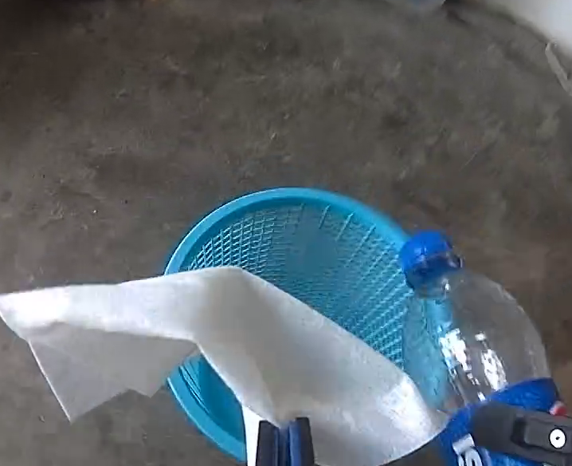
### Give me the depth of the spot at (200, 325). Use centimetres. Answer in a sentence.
The spot at (200, 325) is at a depth of 12.8 centimetres.

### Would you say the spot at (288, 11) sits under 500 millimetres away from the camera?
nope

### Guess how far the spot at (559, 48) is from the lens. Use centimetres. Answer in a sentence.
The spot at (559, 48) is at a depth of 118.5 centimetres.

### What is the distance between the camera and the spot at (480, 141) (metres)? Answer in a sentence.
The z-distance from the camera to the spot at (480, 141) is 0.858 metres.

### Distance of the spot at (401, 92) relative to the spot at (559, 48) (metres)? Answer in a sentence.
The vector from the spot at (559, 48) to the spot at (401, 92) has a length of 0.713 metres.

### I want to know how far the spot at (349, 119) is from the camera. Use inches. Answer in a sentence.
In this image, the depth of the spot at (349, 119) is roughly 31.4 inches.

